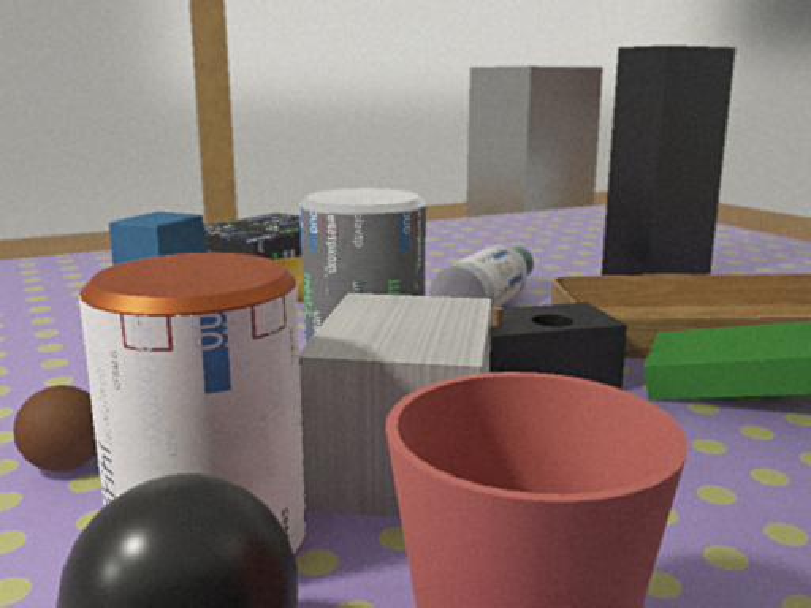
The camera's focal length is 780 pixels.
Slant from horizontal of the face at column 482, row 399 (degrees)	81
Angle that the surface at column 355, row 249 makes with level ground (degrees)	90
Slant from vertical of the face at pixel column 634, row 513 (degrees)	9
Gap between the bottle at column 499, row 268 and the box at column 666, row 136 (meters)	0.069
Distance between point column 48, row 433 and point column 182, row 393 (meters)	0.130
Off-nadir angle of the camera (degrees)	74
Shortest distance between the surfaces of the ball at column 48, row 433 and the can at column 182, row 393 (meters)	0.049
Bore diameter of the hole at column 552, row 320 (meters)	0.025
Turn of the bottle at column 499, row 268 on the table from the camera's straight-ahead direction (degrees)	28
